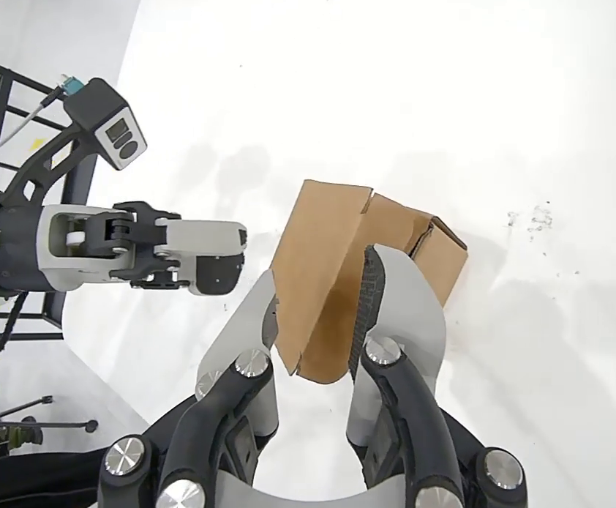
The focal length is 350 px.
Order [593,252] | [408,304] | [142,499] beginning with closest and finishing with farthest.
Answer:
[142,499] < [408,304] < [593,252]

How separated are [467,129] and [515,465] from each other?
0.705 feet

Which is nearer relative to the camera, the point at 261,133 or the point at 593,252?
the point at 593,252

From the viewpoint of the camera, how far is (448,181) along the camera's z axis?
0.231 m

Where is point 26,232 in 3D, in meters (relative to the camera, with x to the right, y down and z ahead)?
(-0.167, -0.012, 0.208)

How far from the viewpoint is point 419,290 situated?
9.8 centimetres

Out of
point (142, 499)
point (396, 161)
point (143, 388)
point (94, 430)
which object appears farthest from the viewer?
point (94, 430)

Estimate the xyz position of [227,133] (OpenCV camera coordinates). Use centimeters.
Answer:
(-8.8, -12.3, 37.1)

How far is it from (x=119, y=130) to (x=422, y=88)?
0.221m

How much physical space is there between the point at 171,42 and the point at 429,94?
374 mm

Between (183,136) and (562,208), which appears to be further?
(183,136)

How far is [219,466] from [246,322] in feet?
0.144

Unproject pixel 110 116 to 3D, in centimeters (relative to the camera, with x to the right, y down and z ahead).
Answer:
(-13.6, -9.3, 24.4)

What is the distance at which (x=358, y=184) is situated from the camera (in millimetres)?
273

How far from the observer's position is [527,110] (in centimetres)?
20.8

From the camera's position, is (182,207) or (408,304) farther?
(182,207)

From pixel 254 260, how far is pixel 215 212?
0.077 meters

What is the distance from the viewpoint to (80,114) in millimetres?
239

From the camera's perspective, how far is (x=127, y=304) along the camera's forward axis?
431mm

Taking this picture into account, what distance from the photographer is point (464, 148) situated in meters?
0.228

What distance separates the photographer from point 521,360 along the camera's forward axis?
0.620 feet

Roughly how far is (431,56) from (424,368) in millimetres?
245

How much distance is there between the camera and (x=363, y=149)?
0.898 ft
